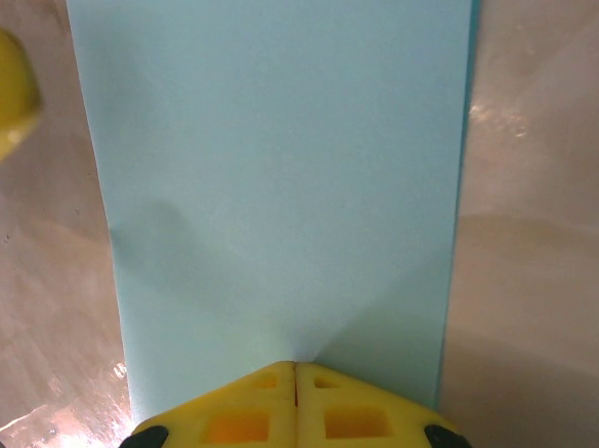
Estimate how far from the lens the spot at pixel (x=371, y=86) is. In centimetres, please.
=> 6.8
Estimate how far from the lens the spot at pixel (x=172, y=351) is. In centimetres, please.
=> 12.1
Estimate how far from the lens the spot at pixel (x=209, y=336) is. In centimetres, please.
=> 10.9
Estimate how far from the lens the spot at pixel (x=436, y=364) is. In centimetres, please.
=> 7.3
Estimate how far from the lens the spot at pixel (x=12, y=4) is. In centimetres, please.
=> 12.7
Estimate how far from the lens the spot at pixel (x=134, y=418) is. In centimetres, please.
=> 14.7
